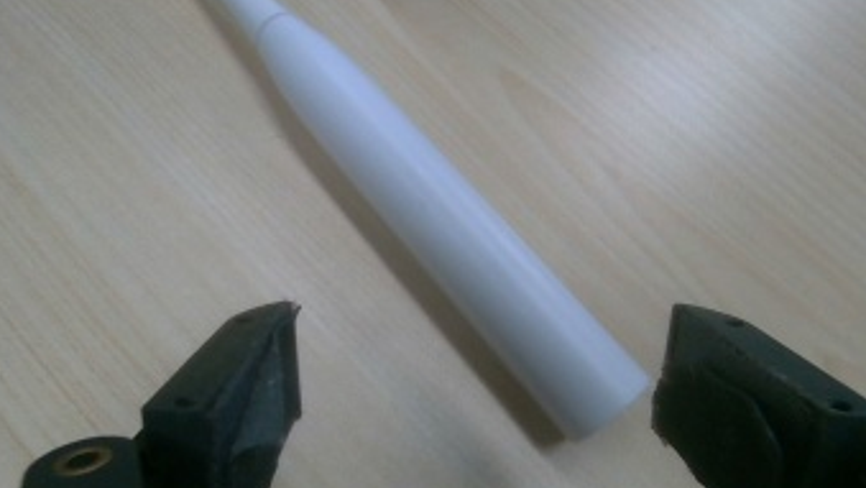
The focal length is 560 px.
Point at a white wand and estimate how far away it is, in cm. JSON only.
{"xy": [450, 228], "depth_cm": 14.8}
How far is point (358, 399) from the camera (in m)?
0.148
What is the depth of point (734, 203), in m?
0.204
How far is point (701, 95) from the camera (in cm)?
22.3
